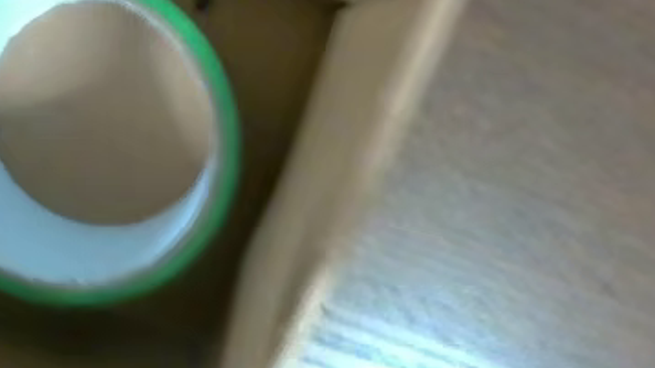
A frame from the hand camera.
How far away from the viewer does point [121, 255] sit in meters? Estimated at 0.180 meters.
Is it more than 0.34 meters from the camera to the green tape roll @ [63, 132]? no
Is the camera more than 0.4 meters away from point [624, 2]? no
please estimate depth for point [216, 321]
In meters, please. The camera is 0.214 meters from point [216, 321].
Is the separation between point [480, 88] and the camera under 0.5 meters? yes
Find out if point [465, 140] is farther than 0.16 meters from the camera yes
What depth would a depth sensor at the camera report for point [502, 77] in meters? I'd say 0.215 meters.
